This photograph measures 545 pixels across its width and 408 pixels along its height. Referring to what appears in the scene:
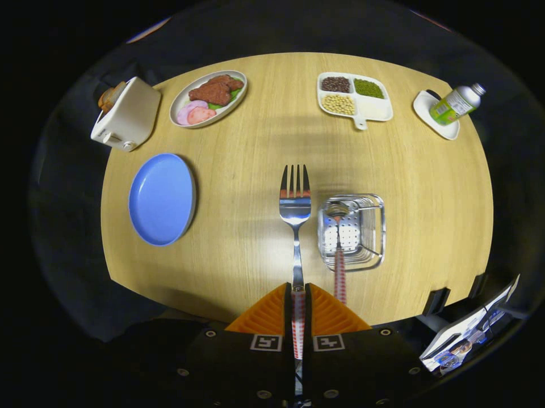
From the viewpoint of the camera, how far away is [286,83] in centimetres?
34.5

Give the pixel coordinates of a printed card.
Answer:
(467, 328)

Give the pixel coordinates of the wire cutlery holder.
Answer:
[352,230]

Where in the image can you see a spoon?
(338, 249)

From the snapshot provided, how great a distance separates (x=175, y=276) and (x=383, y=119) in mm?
586

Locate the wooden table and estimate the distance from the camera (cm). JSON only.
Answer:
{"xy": [249, 148], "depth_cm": 33.9}

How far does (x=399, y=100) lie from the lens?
29.5 cm

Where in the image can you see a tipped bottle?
(456, 105)

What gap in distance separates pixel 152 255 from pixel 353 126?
0.546 metres

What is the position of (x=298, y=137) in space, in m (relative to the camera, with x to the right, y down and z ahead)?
(0.046, -0.144, 0.325)

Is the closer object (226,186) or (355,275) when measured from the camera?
(355,275)

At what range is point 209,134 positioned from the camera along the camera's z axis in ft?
1.177

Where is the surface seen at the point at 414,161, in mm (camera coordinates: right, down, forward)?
(276, -102, 282)

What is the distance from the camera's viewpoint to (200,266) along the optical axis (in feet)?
1.103

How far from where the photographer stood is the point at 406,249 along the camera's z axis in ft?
0.889

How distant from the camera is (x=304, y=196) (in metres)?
0.144

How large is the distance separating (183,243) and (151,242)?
0.260 feet

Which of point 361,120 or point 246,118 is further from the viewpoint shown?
point 246,118

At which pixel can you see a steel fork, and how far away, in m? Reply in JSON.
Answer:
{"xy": [295, 198], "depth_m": 0.144}

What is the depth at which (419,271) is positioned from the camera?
0.259 m

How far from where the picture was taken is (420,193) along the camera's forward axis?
275 mm

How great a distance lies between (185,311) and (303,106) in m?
0.594
